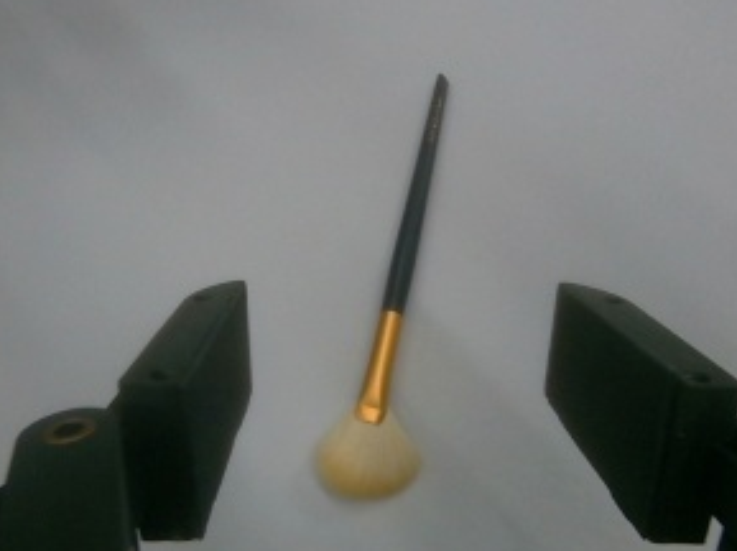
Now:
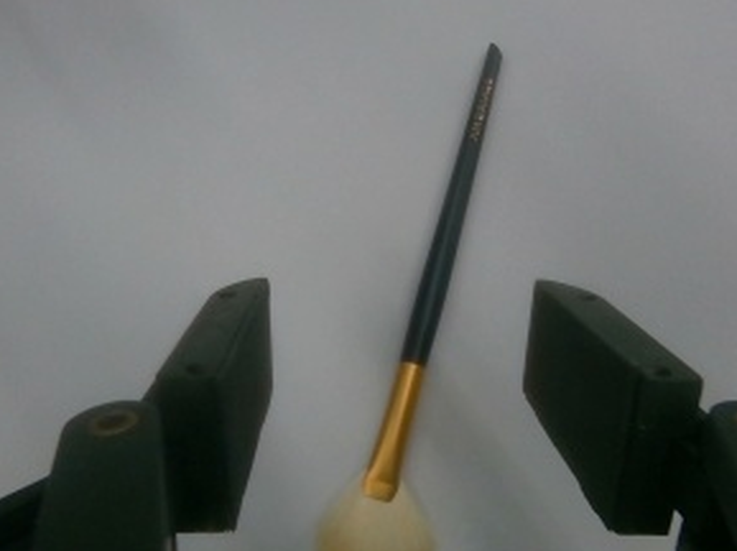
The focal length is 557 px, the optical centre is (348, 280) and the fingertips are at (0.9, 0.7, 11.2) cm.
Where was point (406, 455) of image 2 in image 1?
[392, 387]
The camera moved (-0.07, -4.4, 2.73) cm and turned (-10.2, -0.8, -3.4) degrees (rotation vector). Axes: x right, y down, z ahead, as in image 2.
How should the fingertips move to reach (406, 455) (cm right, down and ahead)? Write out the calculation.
Match in image 1: (392, 387)
Lens distortion: small
With the camera's turn undone = (392, 387) rotated by (10.2, 0.8, 3.4) degrees = (396, 289)
Disparity in y = 289 - 455 = -166 px
Pixels from centre = 289 - 280 = 9 px
Depth = (focal length * move down - pixels from centre * move ahead) / disparity = (557 * (-4.4) - 9 * 2.73) / (-166) = (-2450.8 - 24.57) / (-166) = -2475.37 / (-166) = 14.9 cm
Right of the camera = (x - centre x) * depth / focal length = (406 - 348) * 14.9 / 557 = 1.6 cm
Down from the camera = (y - centre y) * depth / focal length = (455 - 280) * 14.9 / 557 = 4.7 cm
From the fingertips = (right, down, depth) - fingertips = (1.6, 4.7, 14.9) - (0.9, 0.7, 11.2) = (0.7, 4.0, 3.7) cm
Between the fingers? no
